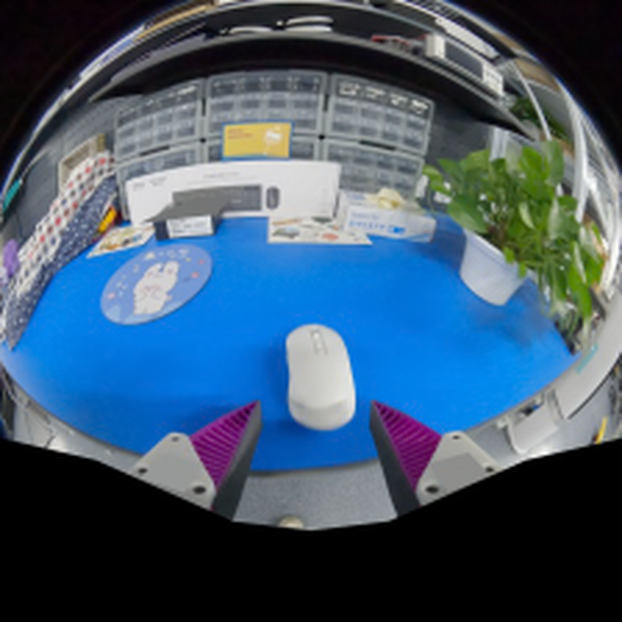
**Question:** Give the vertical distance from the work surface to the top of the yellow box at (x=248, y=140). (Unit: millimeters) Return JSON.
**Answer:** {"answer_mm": 217}

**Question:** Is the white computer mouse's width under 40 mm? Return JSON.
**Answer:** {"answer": false}

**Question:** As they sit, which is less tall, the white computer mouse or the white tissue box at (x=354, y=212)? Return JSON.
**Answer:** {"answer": "white computer mouse"}

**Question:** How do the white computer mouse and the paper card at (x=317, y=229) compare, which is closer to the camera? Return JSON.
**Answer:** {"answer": "white computer mouse"}

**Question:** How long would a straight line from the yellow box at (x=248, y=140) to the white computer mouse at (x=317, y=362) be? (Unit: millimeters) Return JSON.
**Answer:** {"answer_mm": 461}

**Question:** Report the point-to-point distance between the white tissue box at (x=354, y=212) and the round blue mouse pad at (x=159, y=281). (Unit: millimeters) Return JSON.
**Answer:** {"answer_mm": 388}

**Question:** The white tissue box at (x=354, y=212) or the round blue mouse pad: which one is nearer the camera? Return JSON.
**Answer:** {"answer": "round blue mouse pad"}

